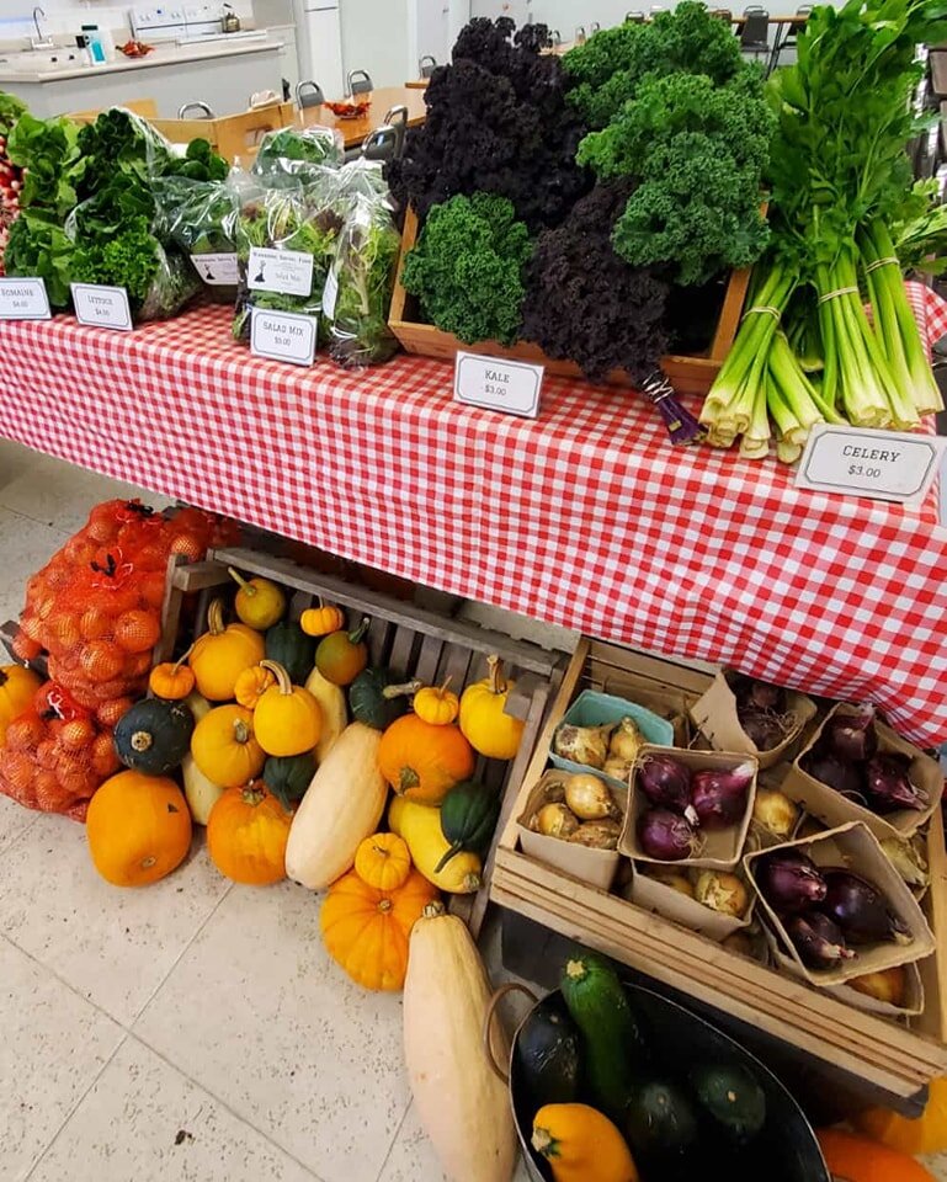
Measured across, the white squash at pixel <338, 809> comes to 122 millimetres.
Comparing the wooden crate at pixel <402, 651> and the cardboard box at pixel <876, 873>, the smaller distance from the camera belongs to the cardboard box.
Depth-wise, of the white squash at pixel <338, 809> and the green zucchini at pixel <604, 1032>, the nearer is the green zucchini.
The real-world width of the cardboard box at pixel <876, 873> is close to 142 millimetres.
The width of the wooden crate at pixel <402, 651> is 594 millimetres.
